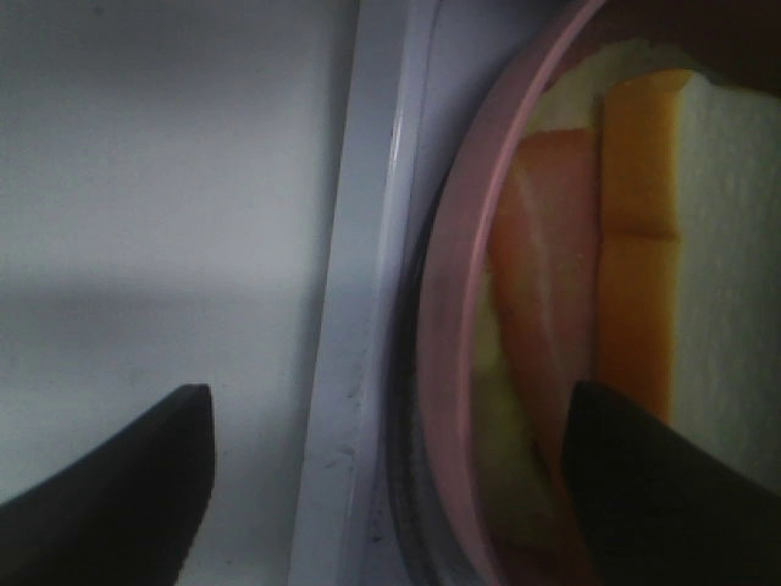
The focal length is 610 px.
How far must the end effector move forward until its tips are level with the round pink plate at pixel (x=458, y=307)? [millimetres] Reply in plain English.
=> About 24 mm along the axis.
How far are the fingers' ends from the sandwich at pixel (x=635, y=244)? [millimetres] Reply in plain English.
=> About 83 mm.
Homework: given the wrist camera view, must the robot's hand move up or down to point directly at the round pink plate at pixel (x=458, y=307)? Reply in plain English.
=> That's a move up.
